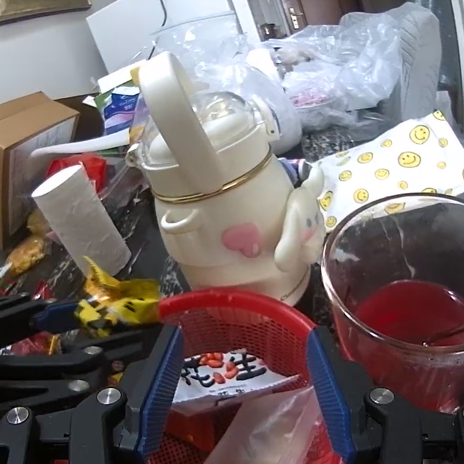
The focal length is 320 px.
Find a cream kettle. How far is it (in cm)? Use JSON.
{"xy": [235, 223], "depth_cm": 18.0}
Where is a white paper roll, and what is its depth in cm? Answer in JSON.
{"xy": [67, 200], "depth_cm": 30.2}
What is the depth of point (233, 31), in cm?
49.8
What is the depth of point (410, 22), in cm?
30.4
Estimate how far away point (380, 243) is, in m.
0.146
